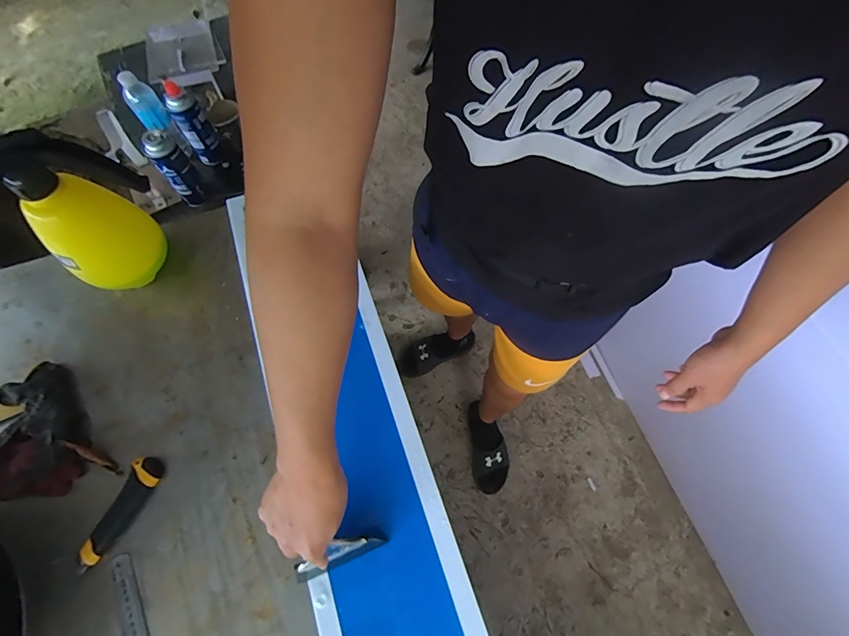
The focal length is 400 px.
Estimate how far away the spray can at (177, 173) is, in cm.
87.6
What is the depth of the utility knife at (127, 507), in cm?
54.3
